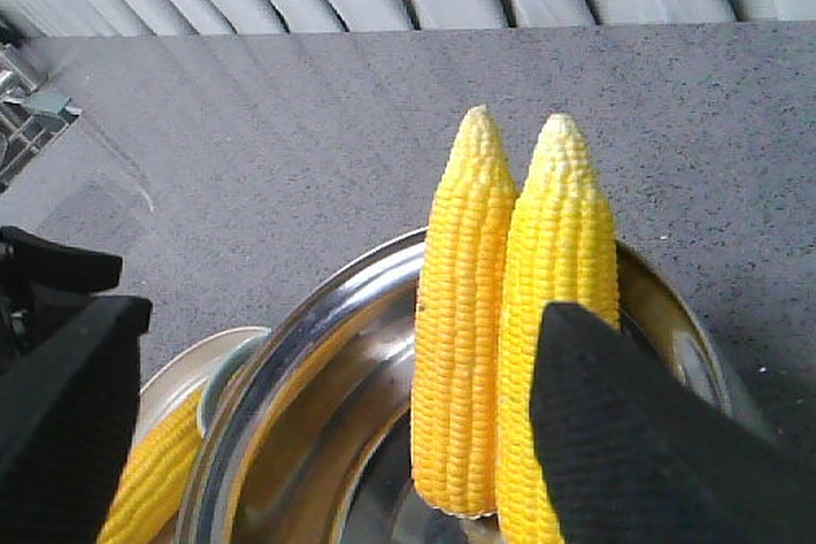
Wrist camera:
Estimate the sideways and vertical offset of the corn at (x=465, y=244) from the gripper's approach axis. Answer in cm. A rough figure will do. 5 right, 9 down
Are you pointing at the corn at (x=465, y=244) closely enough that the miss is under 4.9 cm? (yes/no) No
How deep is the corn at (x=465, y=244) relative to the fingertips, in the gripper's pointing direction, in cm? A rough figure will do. 20
